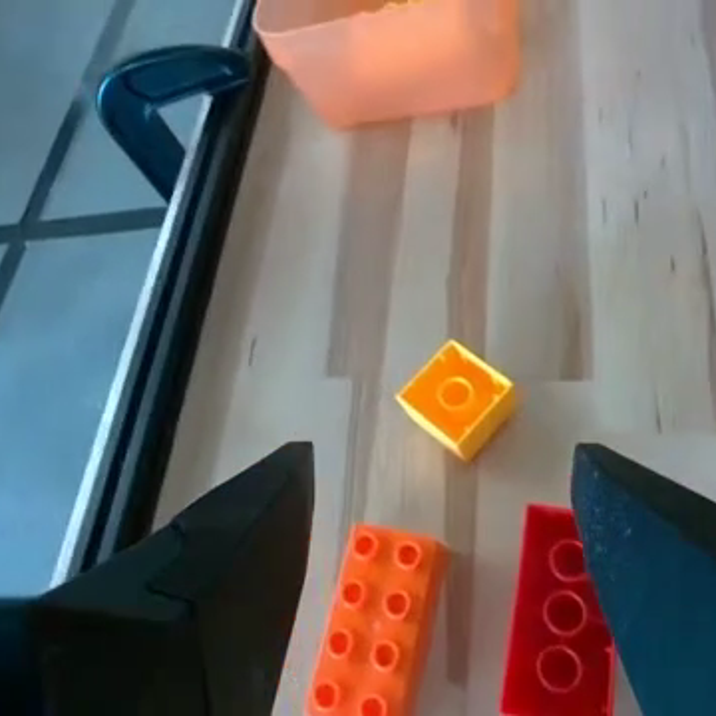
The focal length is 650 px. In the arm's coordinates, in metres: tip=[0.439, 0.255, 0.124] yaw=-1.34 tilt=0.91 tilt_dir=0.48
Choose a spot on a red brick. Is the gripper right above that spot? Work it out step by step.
Red brick: pixel (557, 621)
Spot straight below the gripper: (541, 592)
Gap right in the image ≈ 0.003 m
Gap up in the image ≈ -0.009 m
Image right, in the arm's axes = (cos(yaw), sin(yaw)) = (cos(-1.34), sin(-1.34)) = (0.229, -0.973)
Image up, in the arm's axes = (-sin(yaw), cos(yaw)) = (0.973, 0.229)
Move = gap right · image right + gap up · image up = 0.003 · (0.229, -0.973) + (-0.009) · (0.973, 0.229) = (-0.008, -0.005) m
New position = tip + move = (0.439, 0.255) + (-0.008, -0.005) = (0.431, 0.250) m
Distance to move = √((-0.008)² + (-0.005)²) = 0.009 m
Lined up (within 0.02 m)? 0.009 < 0.02, so yes
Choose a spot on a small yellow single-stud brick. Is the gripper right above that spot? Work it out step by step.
Small yellow single-stud brick: pixel (454, 394)
Spot straight below the gripper: (541, 592)
Gap right in the image ≈ -0.024 m
Gap up in the image ≈ 0.071 m
Image right, in the arm's axes = (cos(yaw), sin(yaw)) = (cos(-1.34), sin(-1.34)) = (0.229, -0.973)
Image up, in the arm's axes = (-sin(yaw), cos(yaw)) = (0.973, 0.229)
Move = gap right · image right + gap up · image up = -0.024 · (0.229, -0.973) + 0.071 · (0.973, 0.229) = (0.064, 0.040) m
New position = tip + move = (0.439, 0.255) + (0.064, 0.040) = (0.503, 0.295) m
Distance to move = √(0.064² + 0.040²) = 0.075 m
Lined up (within 0.02 m)? 0.075 ≥ 0.02, so no
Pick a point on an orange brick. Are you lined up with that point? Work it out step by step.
Orange brick: pixel (376, 621)
Spot straight below the gripper: (541, 592)
Gap right in the image ≈ -0.055 m
Gap up in the image ≈ -0.007 m
Image right, in the arm's axes = (cos(yaw), sin(yaw)) = (cos(-1.34), sin(-1.34)) = (0.229, -0.973)
Image up, in the arm's axes = (-sin(yaw), cos(yaw)) = (0.973, 0.229)
Move = gap right · image right + gap up · image up = -0.055 · (0.229, -0.973) + (-0.007) · (0.973, 0.229) = (-0.019, 0.052) m
New position = tip + move = (0.439, 0.255) + (-0.019, 0.052) = (0.420, 0.307) m
Distance to move = √((-0.019)² + 0.052²) = 0.055 m
Lined up (within 0.02 m)? 0.055 ≥ 0.02, so no
